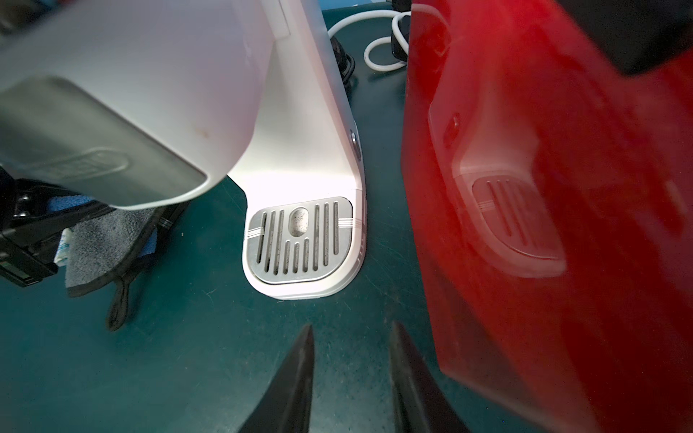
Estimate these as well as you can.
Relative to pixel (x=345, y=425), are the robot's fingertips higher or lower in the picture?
Higher.
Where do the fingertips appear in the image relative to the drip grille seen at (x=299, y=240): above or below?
Below.
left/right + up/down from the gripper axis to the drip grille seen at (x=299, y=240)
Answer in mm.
Left: 43 millimeters / down: 34 millimeters.
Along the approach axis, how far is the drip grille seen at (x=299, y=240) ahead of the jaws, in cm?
12.5 centimeters.
